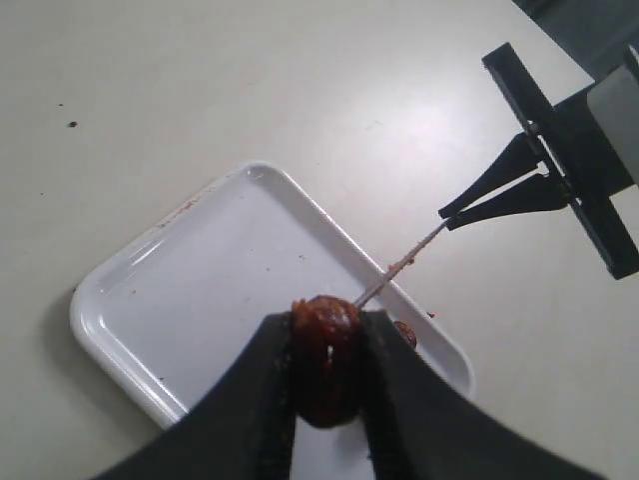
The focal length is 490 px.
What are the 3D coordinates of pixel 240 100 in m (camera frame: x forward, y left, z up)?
(0.435, 0.068, 0.104)

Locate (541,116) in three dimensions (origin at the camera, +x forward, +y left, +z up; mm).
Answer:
(299, -135, 61)

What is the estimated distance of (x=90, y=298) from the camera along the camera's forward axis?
0.29m

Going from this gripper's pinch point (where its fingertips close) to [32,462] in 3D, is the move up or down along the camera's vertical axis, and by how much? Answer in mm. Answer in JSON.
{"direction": "down", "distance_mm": 91}

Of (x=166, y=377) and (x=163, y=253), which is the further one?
(x=163, y=253)

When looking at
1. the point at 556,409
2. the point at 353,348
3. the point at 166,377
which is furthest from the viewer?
the point at 556,409

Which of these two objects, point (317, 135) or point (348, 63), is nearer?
point (317, 135)

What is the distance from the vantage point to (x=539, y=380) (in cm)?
44.6

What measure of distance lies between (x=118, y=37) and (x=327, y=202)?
0.715 feet

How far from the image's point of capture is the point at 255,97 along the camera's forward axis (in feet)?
1.46

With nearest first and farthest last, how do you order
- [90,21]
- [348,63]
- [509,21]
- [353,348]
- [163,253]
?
[353,348] < [163,253] < [90,21] < [348,63] < [509,21]

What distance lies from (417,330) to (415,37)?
397 mm

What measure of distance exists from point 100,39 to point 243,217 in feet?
0.60

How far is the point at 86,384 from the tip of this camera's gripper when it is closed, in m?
0.21

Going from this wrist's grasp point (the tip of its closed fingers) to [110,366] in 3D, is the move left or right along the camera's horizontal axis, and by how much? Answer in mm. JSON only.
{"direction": "left", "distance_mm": 119}

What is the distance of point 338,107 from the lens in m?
0.50

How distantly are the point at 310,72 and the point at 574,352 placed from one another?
1.251 ft

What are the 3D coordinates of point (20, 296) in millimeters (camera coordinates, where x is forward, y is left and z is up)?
(282, 169, -45)

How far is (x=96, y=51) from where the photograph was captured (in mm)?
386

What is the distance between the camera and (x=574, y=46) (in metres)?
1.94

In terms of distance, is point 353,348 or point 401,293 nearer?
point 353,348

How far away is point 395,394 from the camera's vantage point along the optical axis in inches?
3.16

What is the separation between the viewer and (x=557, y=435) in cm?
42.5

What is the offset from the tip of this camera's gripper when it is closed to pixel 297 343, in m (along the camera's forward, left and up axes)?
(-0.009, 0.006, 0.004)

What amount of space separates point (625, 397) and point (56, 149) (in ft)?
1.81

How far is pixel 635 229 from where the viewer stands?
0.66 meters

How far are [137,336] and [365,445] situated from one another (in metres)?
0.17
